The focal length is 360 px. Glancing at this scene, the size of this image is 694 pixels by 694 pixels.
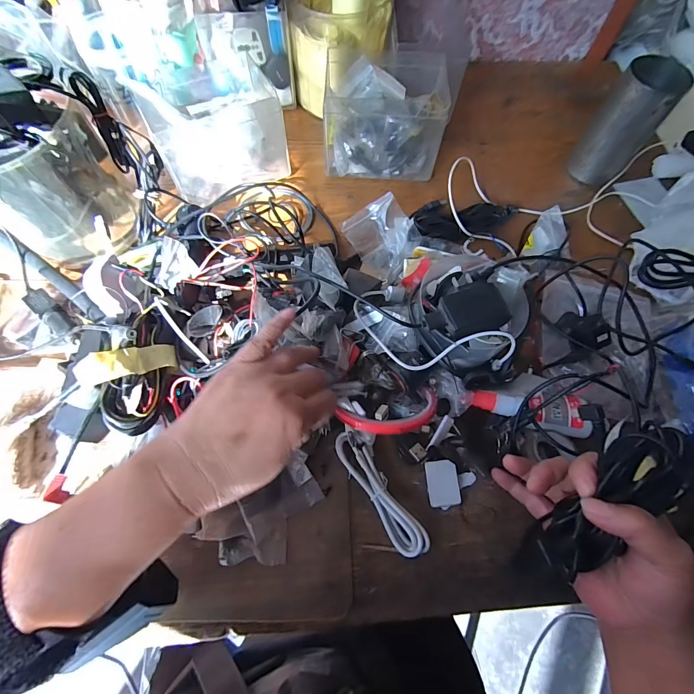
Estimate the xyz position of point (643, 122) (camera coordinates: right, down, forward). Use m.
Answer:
(0.324, -0.244, 0.391)

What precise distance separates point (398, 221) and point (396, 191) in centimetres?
8.3

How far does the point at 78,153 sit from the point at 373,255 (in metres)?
0.30

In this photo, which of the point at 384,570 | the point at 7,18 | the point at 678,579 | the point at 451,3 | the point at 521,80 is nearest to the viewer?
the point at 678,579

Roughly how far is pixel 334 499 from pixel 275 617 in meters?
0.09

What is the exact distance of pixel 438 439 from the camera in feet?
1.02

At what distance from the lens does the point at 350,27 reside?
429mm

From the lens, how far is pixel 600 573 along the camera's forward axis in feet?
0.78

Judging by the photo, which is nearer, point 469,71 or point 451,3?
point 451,3

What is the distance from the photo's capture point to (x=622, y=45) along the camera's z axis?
0.58 meters

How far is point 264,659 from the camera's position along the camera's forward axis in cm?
38.9

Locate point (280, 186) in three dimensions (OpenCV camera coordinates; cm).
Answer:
(-8.1, -19.6, 44.0)

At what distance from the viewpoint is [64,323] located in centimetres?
34.1

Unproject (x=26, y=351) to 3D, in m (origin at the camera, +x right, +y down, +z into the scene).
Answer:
(-0.302, 0.005, 0.338)

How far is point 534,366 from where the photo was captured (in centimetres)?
35.2

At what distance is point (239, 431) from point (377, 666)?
0.31m

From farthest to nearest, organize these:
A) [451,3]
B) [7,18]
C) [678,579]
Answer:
1. [451,3]
2. [7,18]
3. [678,579]

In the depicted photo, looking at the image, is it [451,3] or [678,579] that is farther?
[451,3]

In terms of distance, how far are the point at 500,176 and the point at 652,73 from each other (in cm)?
16.9

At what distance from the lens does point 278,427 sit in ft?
0.72

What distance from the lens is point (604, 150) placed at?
426 mm

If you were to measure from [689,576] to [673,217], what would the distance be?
0.38 metres

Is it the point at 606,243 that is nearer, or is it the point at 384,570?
the point at 384,570
